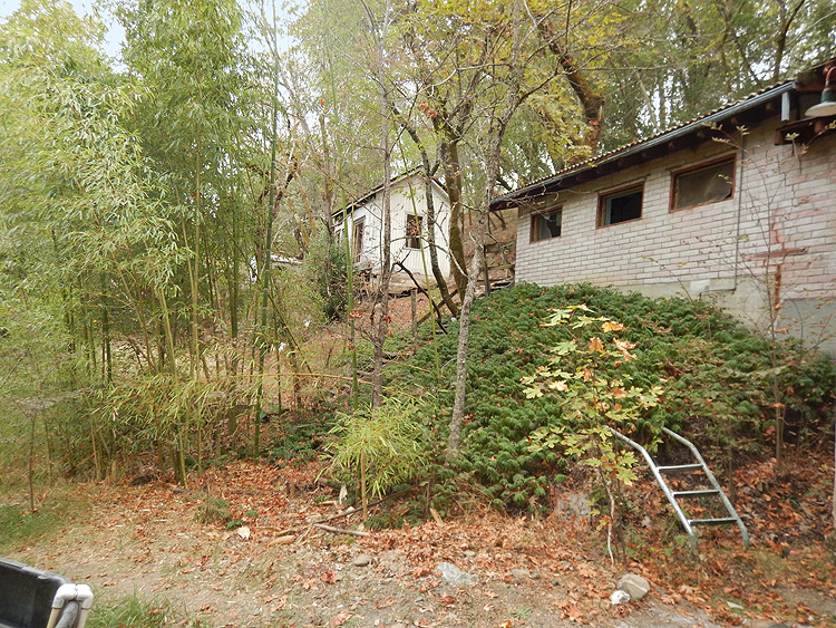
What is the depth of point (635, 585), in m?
2.416
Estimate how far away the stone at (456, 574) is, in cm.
260.4
